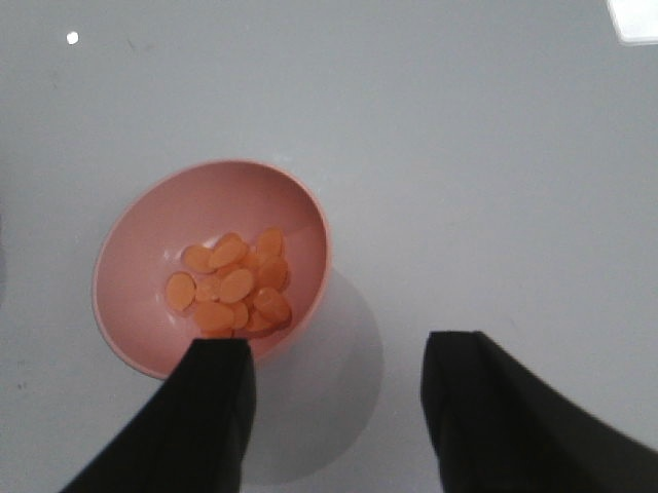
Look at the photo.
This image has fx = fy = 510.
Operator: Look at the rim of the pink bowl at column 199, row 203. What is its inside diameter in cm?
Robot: 13.1
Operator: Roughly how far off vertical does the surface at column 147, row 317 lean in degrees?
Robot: 32
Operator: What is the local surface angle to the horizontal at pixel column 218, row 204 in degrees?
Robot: 62
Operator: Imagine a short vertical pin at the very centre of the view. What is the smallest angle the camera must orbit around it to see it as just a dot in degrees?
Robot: 28
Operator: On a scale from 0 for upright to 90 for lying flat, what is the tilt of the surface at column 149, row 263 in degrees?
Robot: 29
